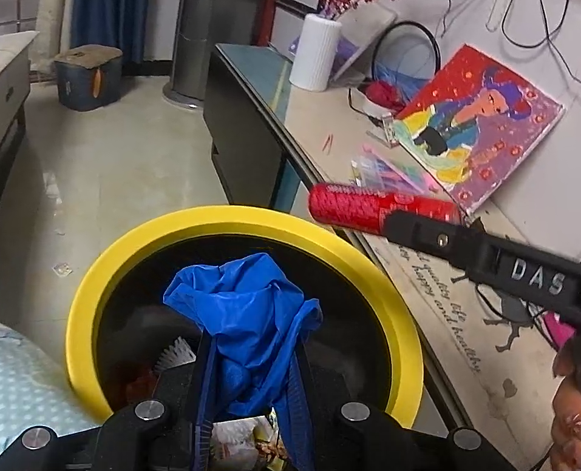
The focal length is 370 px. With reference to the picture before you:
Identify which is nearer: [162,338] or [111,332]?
[111,332]

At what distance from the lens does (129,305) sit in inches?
11.61

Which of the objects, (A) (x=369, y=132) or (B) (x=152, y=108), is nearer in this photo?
(A) (x=369, y=132)

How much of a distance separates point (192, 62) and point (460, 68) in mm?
1229

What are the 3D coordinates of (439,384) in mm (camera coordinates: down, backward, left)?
(158, -359, -165)

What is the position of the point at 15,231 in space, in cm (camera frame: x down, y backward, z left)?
(-1.7, -85.2, 77.8)

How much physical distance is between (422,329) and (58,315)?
76.5cm

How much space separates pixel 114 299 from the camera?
268 mm

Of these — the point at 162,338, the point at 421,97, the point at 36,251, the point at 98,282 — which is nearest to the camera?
the point at 98,282

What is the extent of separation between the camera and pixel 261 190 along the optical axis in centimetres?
81.7

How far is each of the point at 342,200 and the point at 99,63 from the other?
156.1cm

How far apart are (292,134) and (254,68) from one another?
386 mm

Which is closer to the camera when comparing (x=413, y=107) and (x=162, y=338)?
(x=162, y=338)

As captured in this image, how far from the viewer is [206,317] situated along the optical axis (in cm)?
10.3

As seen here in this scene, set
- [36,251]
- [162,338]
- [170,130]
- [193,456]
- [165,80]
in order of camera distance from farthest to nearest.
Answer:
1. [165,80]
2. [170,130]
3. [36,251]
4. [162,338]
5. [193,456]

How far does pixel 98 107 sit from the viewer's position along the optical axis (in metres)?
1.459

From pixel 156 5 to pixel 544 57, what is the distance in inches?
69.97

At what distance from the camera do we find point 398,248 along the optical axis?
0.504m

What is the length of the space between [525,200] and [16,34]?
5.490 ft

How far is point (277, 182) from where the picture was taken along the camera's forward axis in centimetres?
73.8

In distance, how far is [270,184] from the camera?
760 millimetres

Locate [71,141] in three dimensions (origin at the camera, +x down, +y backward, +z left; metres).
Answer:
(-0.375, -1.231, 0.837)

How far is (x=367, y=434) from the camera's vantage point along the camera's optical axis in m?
0.068
